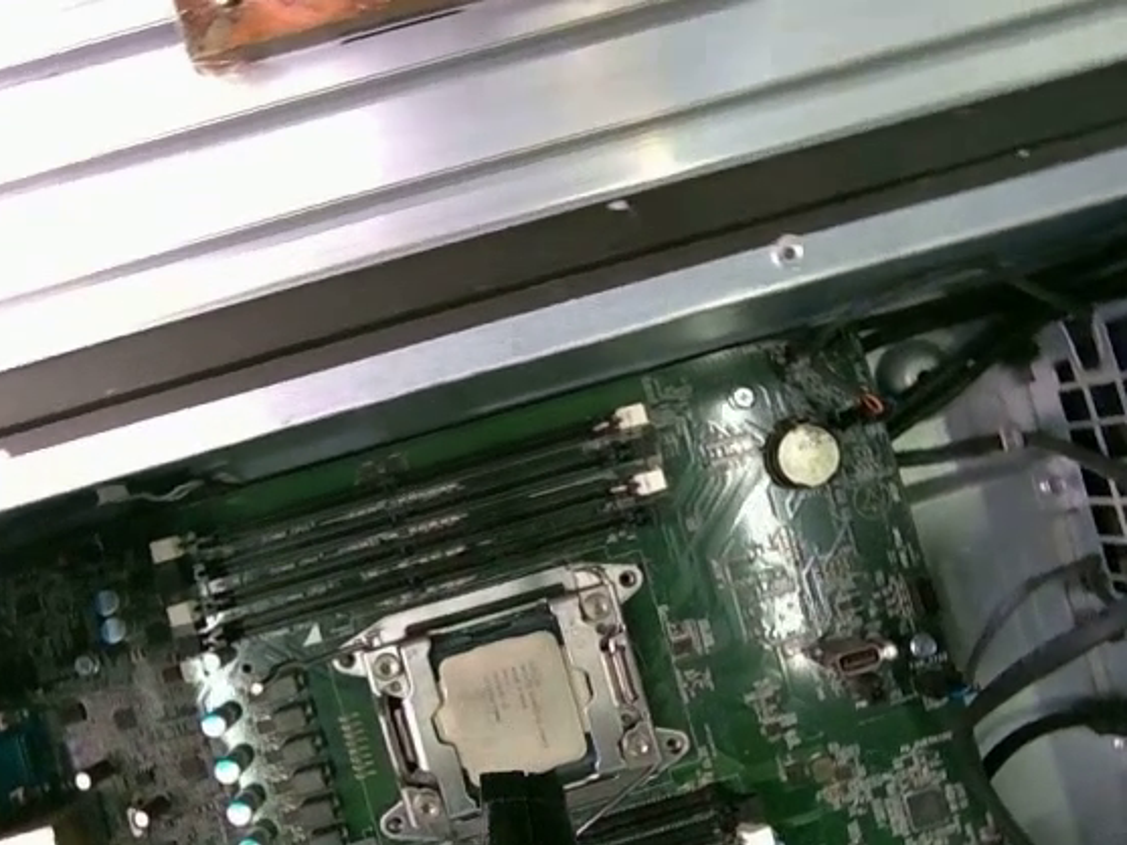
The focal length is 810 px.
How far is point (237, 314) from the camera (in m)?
0.109
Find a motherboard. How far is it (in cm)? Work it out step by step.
Pixel: (644, 587)
Edges: (79, 842), (938, 644)
Size in pixels = √((938 - 79)² + (842 - 644)²) = 882 px
True size ≈ 27.9 cm
Distance from the camera = focal length · true size / size in pixels = 810 · 27.9 / 882 = 25.6 cm
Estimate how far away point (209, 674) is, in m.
0.257
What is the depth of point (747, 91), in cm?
28.6
